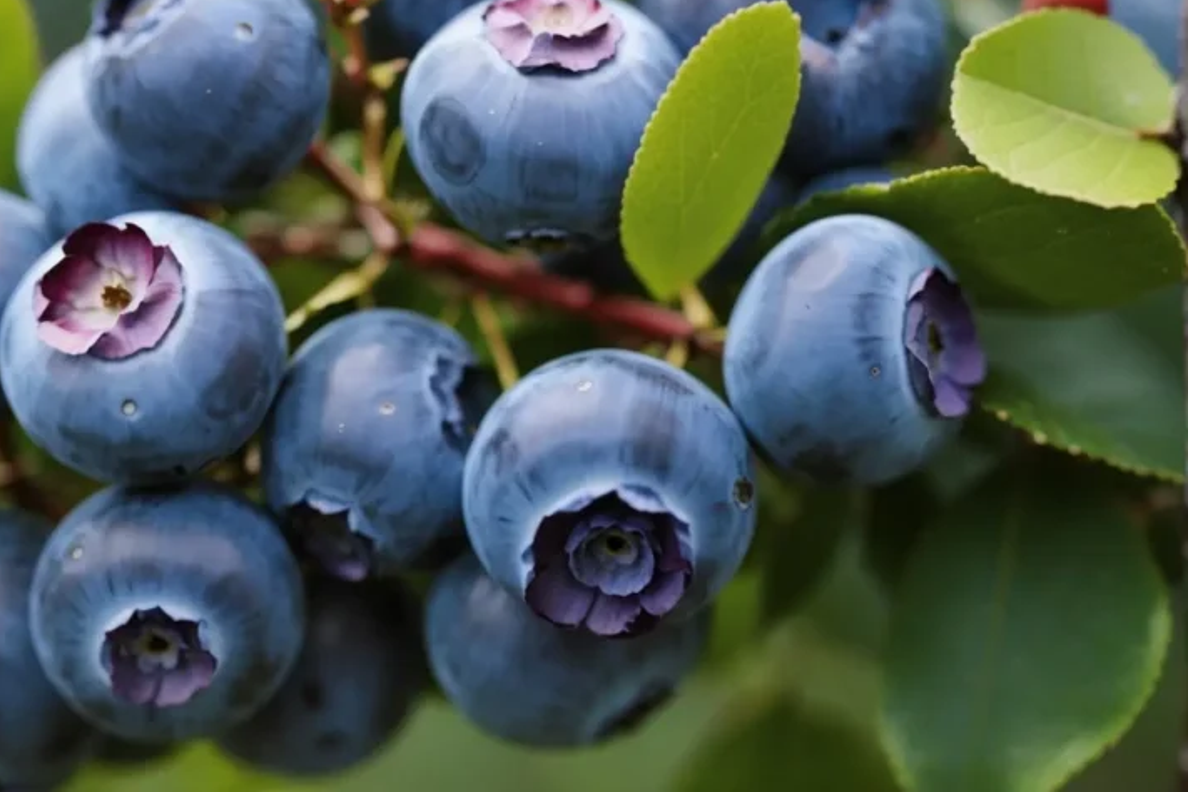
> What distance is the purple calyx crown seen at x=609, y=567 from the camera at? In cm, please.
13.2
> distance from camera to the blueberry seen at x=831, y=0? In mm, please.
145
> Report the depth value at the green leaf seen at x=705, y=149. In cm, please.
13.4
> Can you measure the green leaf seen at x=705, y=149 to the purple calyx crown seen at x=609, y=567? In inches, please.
0.8
